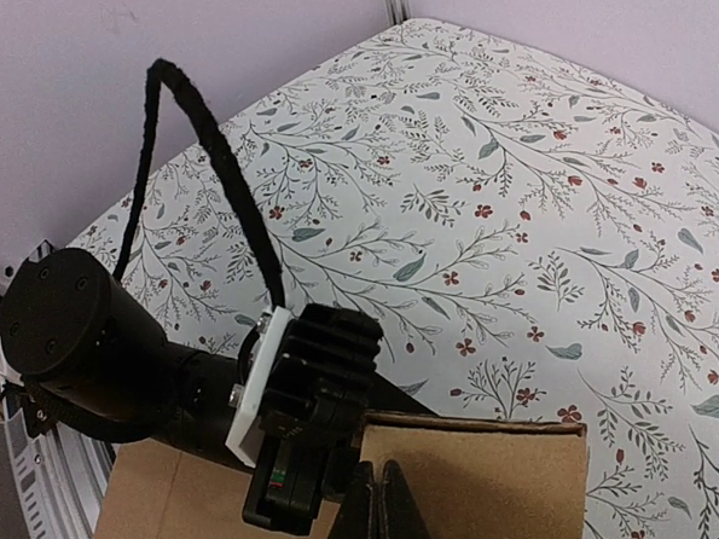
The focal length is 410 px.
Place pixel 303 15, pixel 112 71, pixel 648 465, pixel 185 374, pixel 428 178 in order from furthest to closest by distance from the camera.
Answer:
pixel 303 15 > pixel 112 71 > pixel 428 178 > pixel 648 465 > pixel 185 374

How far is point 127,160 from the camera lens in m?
0.540

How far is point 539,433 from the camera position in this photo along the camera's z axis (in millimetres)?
93

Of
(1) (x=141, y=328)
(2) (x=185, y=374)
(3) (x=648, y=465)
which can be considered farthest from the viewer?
(3) (x=648, y=465)

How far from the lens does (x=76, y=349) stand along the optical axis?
120 mm

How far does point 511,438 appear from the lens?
3.71 inches

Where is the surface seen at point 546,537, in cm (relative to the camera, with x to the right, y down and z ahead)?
(4.6, 6.7, 8.0)

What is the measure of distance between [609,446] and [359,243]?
0.268 m

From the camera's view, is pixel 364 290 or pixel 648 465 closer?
pixel 648 465

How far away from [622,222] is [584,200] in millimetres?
44

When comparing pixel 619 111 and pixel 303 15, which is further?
pixel 303 15

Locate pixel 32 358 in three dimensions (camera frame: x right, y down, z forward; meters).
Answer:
(-0.122, 0.033, 0.118)

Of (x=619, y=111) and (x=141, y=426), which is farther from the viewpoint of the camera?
(x=619, y=111)

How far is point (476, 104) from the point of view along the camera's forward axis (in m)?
0.464

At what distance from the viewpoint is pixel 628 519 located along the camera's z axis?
0.646 feet

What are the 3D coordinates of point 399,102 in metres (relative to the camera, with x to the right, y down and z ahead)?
(0.050, -0.213, 0.494)

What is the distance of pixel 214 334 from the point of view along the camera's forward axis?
0.350 metres

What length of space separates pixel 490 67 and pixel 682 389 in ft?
1.540

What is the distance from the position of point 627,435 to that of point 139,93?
67.6 centimetres

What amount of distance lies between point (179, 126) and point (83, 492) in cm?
50.4

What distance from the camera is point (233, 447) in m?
0.140

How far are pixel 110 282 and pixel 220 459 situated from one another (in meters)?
0.101

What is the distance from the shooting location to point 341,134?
1.563ft
